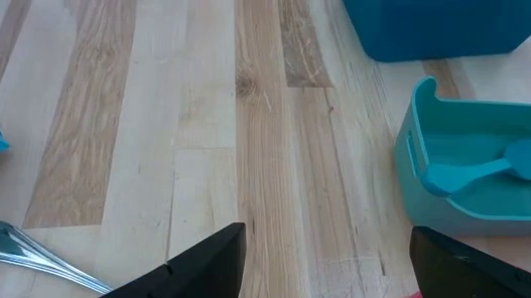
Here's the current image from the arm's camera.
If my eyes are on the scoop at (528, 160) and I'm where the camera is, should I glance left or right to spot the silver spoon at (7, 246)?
left
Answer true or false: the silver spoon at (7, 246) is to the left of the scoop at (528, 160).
true
